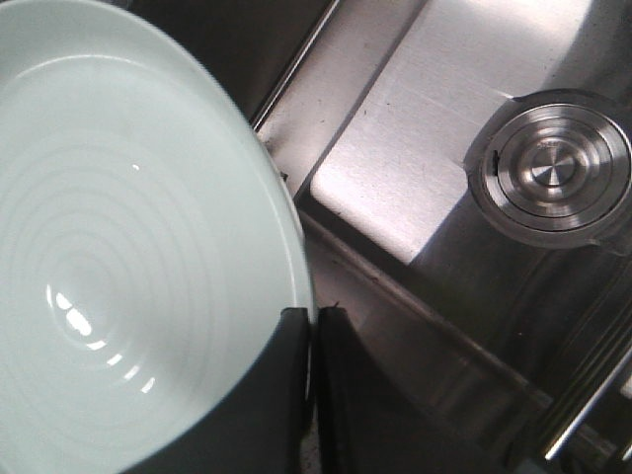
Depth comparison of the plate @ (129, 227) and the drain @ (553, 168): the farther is the drain.
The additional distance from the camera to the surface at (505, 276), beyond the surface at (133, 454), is 304 mm.
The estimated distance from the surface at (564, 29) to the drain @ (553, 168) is 134 mm.
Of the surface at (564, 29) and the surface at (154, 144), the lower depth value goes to the surface at (154, 144).
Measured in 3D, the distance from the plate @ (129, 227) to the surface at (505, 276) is 382 mm.
